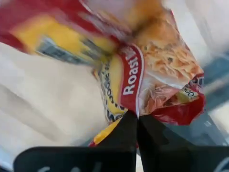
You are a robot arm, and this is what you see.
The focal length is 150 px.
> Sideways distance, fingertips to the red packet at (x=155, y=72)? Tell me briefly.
It comes to 13 millimetres right.
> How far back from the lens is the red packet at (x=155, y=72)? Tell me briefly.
Looks like 114 millimetres.
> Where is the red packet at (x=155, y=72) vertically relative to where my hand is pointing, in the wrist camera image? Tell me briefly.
Estimate: 26 millimetres up.
